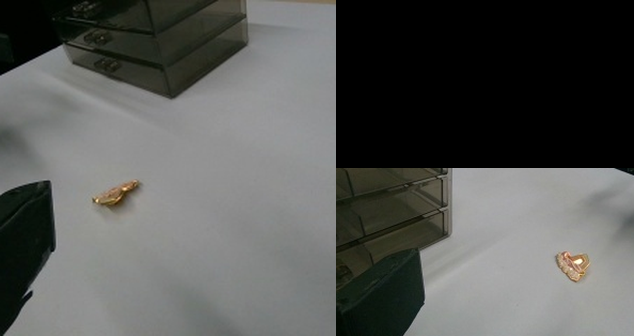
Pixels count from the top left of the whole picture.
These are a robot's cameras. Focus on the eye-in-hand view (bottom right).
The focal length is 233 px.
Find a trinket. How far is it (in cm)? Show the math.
Location: (574, 265)
Edge pixels: (557, 265), (585, 268)
Apparent size = sqrt((585 - 557)^2 + (268 - 265)^2) = 28 px
Real size: about 2.9 cm
Depth = focal length * real size / apparent size = 233 * 2.9 / 28 = 24.1 cm
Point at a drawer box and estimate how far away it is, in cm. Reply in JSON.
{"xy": [354, 193], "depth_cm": 15.3}
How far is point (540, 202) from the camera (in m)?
0.350
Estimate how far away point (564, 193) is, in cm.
39.1
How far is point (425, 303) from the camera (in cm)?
18.4
